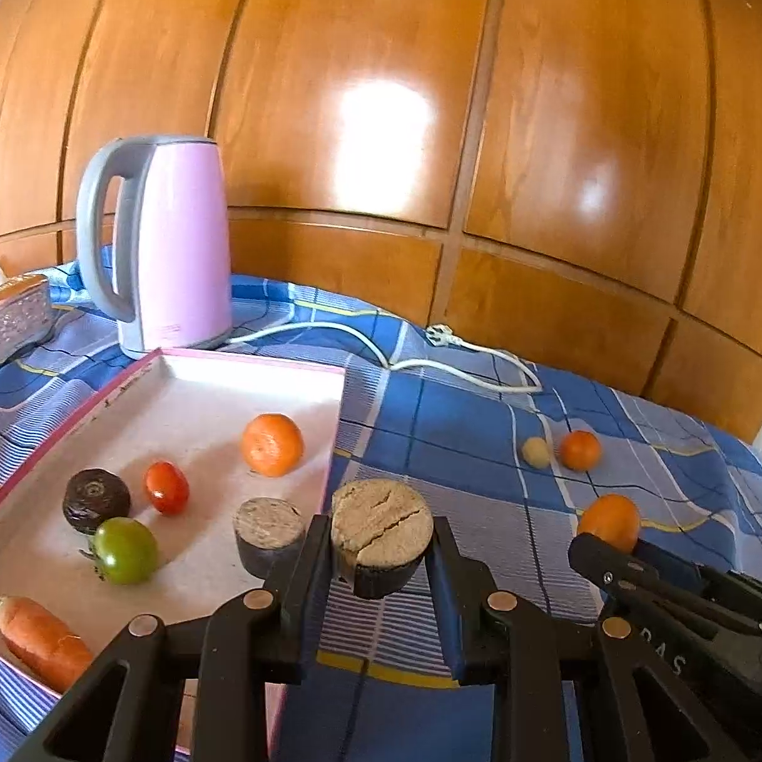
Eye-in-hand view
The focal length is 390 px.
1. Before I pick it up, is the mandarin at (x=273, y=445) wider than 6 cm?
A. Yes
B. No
B
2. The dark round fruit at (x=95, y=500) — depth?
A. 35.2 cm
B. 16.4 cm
B
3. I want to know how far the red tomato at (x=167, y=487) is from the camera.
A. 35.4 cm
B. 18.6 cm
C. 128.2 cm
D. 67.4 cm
B
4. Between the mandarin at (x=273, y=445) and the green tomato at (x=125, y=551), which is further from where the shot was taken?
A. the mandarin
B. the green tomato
A
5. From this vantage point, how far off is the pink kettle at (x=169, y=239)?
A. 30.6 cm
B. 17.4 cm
A
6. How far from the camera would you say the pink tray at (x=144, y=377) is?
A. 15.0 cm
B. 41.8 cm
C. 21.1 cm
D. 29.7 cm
D
